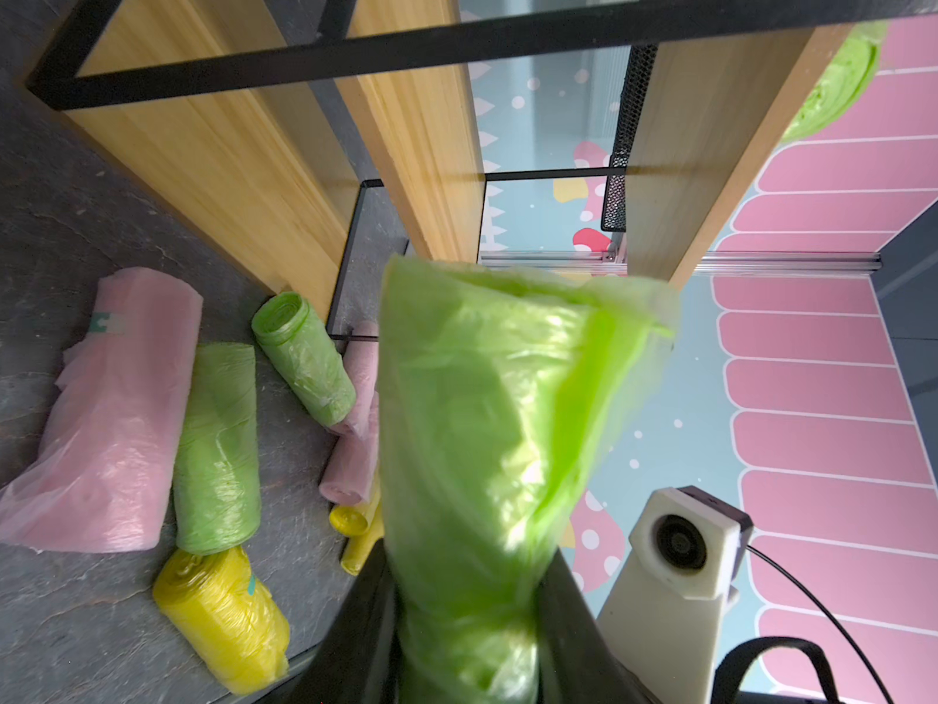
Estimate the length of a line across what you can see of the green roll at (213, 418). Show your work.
Real size ≈ 13.4 cm
Endpoints: (210, 343), (219, 551)
Size in pixels = √((219 - 210)² + (551 - 343)²) = 208 px
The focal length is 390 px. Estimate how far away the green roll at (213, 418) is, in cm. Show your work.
Depth = focal length · real size / size in pixels = 390 · 13.4 / 208 = 25.1 cm
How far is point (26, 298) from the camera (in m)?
0.20
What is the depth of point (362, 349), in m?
0.50
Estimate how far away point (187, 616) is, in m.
0.26
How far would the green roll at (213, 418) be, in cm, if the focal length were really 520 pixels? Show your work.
Depth = focal length · real size / size in pixels = 520 · 13.4 / 208 = 33.5 cm
